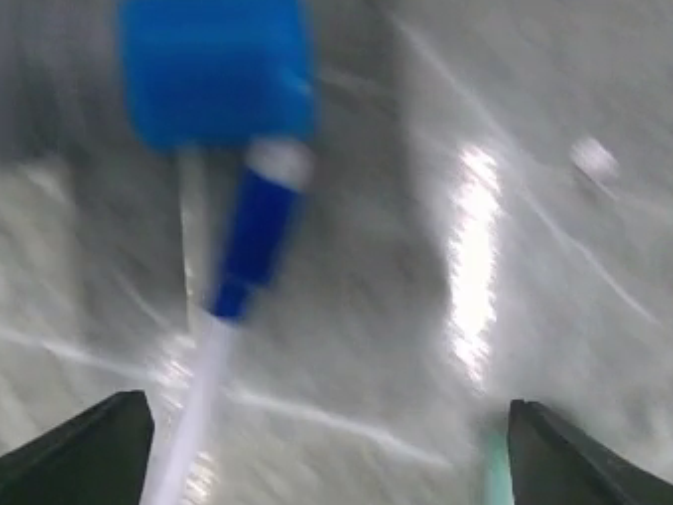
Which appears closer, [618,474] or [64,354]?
[618,474]

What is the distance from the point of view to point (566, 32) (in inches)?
6.44

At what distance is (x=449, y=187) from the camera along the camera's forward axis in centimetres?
17.2

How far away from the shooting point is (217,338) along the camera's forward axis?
170mm

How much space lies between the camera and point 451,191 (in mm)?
172

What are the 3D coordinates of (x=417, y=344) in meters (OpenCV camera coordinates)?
(0.019, 0.022, 0.183)

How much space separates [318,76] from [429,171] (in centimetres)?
3.1

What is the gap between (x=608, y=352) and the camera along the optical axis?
18.7 centimetres

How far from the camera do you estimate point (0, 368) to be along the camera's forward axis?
177 millimetres

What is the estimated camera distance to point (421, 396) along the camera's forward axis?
187mm

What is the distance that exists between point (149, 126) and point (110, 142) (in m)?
0.029

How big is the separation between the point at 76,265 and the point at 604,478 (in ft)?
0.394

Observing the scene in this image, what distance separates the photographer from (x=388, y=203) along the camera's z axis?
17.2cm

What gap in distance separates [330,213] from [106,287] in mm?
52

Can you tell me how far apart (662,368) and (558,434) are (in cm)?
8.7

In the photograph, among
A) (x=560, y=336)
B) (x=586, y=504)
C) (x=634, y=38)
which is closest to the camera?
(x=586, y=504)

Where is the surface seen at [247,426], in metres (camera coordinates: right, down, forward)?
(-0.022, 0.042, 0.186)

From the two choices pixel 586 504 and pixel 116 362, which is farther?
pixel 116 362

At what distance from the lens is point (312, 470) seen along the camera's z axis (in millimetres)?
192

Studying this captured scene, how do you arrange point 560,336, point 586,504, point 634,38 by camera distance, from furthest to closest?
point 560,336 > point 634,38 > point 586,504

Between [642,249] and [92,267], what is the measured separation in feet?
0.410

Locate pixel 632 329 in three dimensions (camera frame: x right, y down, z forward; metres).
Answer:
(0.072, 0.019, 0.186)

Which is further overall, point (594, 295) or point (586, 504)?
point (594, 295)
